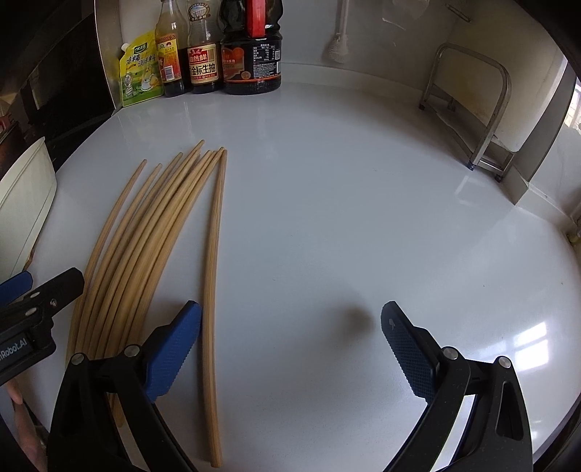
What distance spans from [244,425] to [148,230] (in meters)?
0.14

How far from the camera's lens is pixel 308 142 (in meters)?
0.21

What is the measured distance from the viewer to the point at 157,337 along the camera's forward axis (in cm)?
7.4

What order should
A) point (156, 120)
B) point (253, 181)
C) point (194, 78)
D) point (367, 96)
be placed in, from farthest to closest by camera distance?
point (367, 96) > point (194, 78) > point (156, 120) > point (253, 181)

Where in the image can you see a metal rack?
(468, 109)

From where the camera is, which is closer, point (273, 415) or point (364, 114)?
point (273, 415)

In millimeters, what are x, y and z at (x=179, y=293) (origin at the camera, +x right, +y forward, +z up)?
(-67, 119, -27)

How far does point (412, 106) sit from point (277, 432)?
1.692ft

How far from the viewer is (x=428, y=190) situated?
0.18m

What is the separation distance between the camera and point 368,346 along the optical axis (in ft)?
0.35

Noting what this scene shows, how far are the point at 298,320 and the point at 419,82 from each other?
1.584ft

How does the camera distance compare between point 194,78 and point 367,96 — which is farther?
point 367,96

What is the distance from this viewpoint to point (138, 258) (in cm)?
12.2

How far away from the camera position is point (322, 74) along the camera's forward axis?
327 millimetres

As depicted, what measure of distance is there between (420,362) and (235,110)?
326 mm

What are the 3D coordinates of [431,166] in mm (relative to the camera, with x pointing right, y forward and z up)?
(163, 211, 95)

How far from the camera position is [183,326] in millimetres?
89

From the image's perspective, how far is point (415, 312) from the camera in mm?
119
